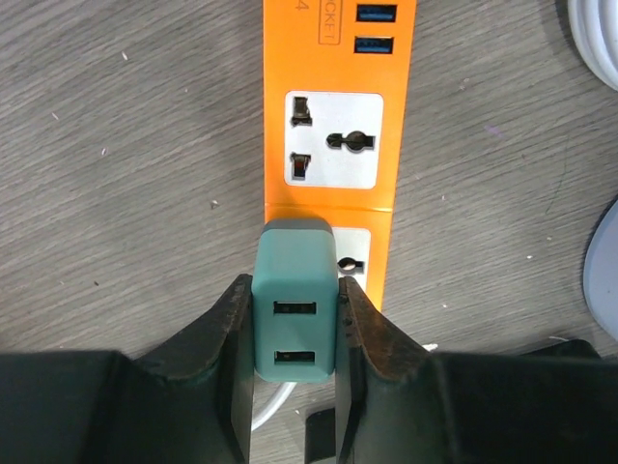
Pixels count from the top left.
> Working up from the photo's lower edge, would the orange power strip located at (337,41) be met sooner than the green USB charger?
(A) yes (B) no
B
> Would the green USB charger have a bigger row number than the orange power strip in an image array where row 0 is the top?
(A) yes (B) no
A
